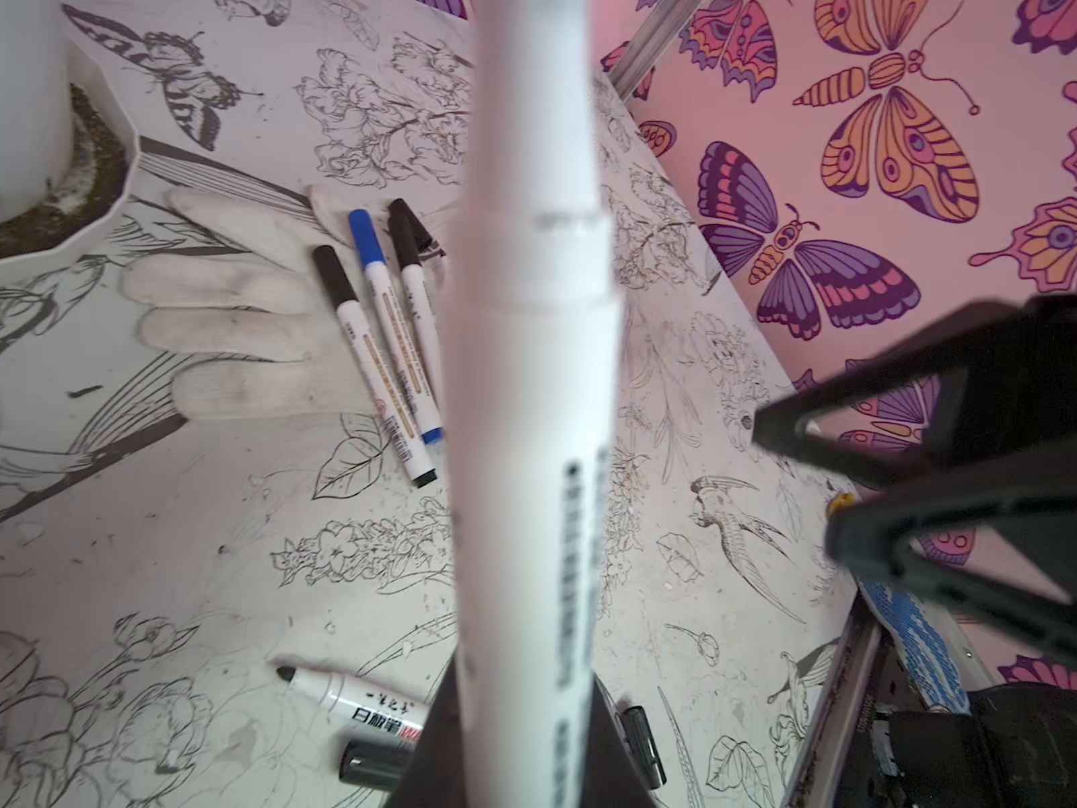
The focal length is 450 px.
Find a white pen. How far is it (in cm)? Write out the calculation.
Pixel: (402, 430)
Opposite edges: (319, 247), (425, 483)
Apparent size = sqrt((425 - 319)^2 + (483 - 247)^2) = 259 px
Real size: about 13.6 cm
Depth = focal length * real size / apparent size = 450 * 13.6 / 259 = 23.6 cm
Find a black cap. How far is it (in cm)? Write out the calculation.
Pixel: (334, 279)
Opposite edges: (319, 247), (345, 302)
Apparent size = sqrt((345 - 319)^2 + (302 - 247)^2) = 61 px
Real size: about 3.3 cm
Depth = focal length * real size / apparent size = 450 * 3.3 / 61 = 24.3 cm
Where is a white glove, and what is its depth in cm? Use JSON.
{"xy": [307, 380], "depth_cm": 23.3}
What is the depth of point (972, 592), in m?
0.104
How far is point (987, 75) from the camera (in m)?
0.458
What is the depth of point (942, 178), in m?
0.498
